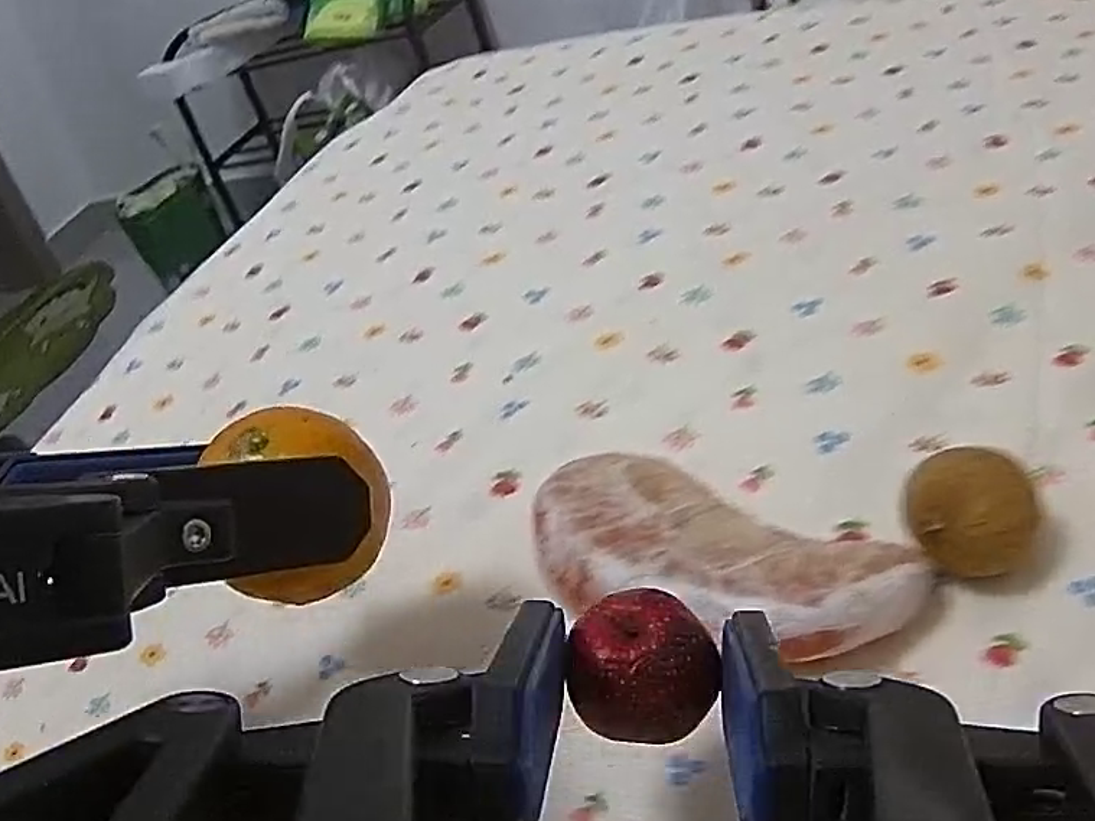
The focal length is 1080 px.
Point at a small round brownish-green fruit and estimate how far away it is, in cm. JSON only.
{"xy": [974, 511], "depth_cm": 19.3}
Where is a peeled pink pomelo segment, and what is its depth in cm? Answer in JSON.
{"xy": [736, 540], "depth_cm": 21.1}
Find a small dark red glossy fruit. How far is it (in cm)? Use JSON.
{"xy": [642, 665], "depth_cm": 12.7}
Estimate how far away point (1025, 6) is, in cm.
42.8
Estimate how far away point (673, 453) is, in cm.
25.7
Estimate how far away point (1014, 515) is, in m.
0.19
